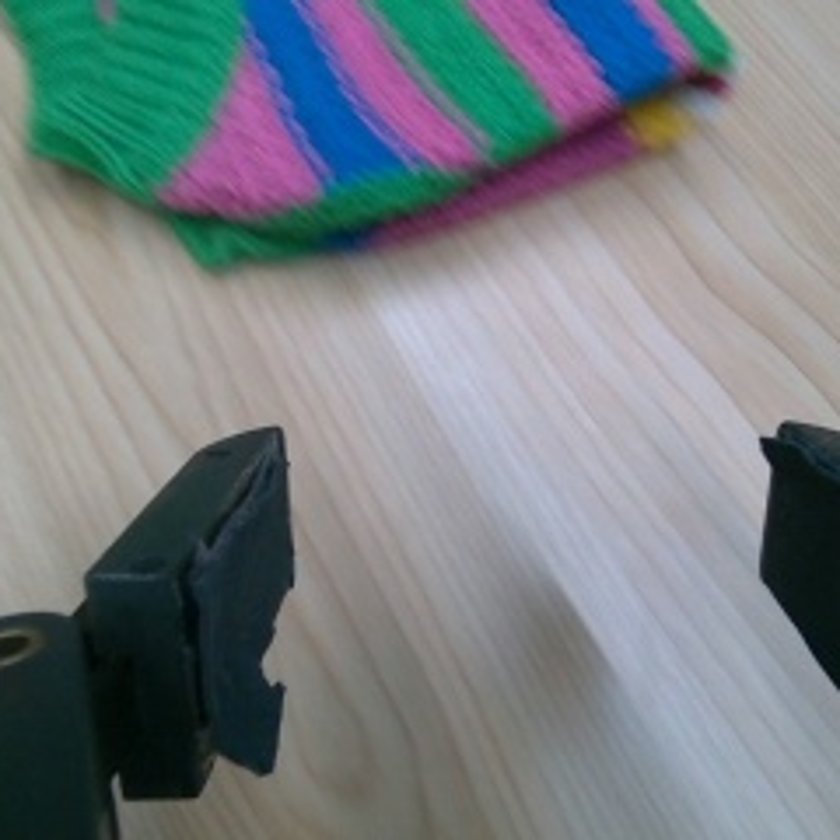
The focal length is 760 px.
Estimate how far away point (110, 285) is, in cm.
13.8
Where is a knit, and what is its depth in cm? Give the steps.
Position in the image: (313, 124)
Edges: (29, 133), (680, 133)
Size in pixels = 680 - 29 = 651 px
Actual size ≈ 13.9 cm
Distance = focal length · actual size / size in pixels = 760 · 13.9 / 651 = 16.2 cm
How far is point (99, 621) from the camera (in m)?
0.064
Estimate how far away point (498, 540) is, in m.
0.137
